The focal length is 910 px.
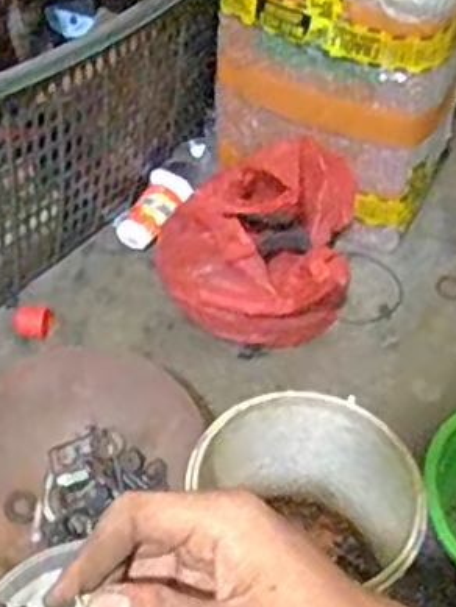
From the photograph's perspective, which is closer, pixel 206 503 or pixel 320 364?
pixel 206 503

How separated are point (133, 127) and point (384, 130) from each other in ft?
0.935

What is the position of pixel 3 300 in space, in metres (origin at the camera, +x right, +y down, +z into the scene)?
(-0.256, -0.004, 1.040)

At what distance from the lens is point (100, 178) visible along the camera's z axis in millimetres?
1049

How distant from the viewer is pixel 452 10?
885mm

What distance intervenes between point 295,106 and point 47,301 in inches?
14.23

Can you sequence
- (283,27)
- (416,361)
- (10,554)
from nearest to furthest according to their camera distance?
(10,554) < (283,27) < (416,361)

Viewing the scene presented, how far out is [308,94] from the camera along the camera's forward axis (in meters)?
1.001

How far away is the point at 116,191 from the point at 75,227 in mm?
71

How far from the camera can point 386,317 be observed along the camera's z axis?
41.62 inches

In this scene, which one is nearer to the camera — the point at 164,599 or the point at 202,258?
the point at 164,599

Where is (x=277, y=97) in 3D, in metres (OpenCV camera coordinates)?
(0.056, -0.235, 1.027)

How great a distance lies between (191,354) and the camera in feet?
3.366

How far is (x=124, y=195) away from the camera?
1.108 m

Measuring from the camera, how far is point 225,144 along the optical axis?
1.135 metres

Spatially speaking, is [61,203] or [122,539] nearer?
[122,539]

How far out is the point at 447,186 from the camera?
4.043 feet

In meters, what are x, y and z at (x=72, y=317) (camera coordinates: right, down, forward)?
(-0.179, 0.016, 1.048)

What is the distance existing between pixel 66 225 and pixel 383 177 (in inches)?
14.59

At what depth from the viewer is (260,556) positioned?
13.66 inches

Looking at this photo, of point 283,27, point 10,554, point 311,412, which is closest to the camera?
point 311,412

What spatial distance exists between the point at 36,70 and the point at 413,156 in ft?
1.417

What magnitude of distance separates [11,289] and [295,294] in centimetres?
32.3
